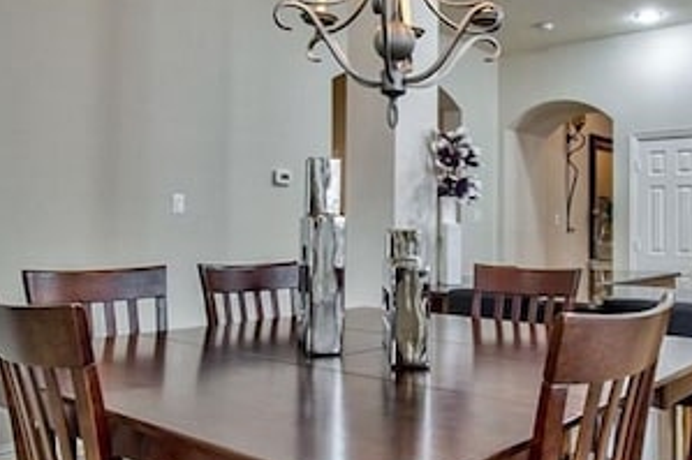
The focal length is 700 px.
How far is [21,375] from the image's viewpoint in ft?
4.09

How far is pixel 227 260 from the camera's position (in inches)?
168

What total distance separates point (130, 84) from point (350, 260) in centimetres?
151

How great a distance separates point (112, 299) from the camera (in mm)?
2130

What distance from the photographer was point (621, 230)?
5751 millimetres

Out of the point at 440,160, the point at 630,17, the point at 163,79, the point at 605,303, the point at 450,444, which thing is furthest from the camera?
the point at 630,17

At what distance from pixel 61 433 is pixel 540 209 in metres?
6.39

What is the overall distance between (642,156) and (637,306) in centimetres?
345

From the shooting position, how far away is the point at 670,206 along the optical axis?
539 cm

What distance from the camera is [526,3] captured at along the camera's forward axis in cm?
496

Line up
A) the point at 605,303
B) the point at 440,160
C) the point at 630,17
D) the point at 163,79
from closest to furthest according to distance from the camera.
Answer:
the point at 605,303 < the point at 440,160 < the point at 163,79 < the point at 630,17

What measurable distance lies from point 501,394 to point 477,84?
5515 mm

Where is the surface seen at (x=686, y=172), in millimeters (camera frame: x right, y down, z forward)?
(2737, -464, 5277)

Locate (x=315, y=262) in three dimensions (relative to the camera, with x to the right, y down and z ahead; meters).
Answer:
(-0.06, 0.07, 1.70)

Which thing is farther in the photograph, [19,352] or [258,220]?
[258,220]

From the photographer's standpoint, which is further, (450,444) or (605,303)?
(605,303)

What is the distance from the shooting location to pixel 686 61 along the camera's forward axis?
5.25 m

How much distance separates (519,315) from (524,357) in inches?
28.8

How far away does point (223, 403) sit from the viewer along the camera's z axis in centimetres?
131

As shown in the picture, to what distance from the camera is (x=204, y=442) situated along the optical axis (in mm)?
1091

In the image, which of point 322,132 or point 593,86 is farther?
point 593,86

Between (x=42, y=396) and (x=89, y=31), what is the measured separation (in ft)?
9.56

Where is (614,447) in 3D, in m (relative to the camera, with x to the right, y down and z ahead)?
(0.44, 0.36, 1.11)
